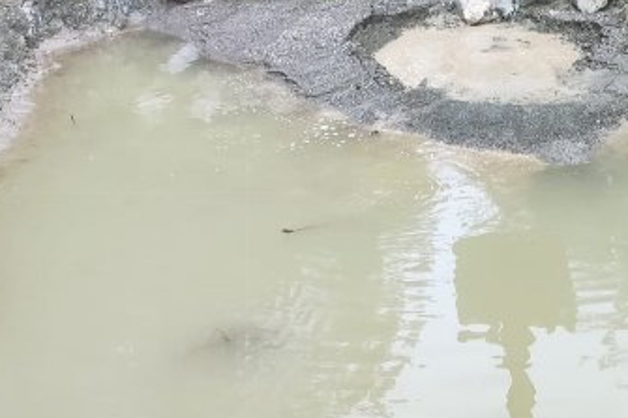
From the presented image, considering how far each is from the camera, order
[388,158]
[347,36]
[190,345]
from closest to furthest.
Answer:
1. [190,345]
2. [388,158]
3. [347,36]

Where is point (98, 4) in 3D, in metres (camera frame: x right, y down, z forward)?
(-1.44, -1.38, 7.64)

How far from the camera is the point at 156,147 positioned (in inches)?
249

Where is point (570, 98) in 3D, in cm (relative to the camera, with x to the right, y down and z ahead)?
(149, -65, 625)

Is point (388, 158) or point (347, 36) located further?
point (347, 36)

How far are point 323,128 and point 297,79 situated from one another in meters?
0.63

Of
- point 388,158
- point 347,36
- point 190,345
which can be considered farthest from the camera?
point 347,36

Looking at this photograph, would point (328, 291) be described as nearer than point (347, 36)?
Yes

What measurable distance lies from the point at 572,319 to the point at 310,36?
3.14 m

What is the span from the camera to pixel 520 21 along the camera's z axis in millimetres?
7092

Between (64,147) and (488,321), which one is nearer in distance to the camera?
(488,321)

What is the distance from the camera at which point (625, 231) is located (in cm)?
521

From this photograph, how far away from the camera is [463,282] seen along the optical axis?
5.01m

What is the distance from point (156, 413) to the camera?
174 inches

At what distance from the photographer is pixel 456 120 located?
612cm

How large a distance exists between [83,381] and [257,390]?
715 millimetres

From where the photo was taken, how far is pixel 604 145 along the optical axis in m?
5.84

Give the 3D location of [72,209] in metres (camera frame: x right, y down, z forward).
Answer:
(-1.21, 0.00, 5.78)

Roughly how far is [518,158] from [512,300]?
1.16 meters

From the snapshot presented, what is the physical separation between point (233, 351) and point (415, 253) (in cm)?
103

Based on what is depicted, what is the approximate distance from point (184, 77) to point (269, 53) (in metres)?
0.55

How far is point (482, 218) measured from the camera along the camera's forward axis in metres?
5.40

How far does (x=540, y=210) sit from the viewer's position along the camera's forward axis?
5.40 meters
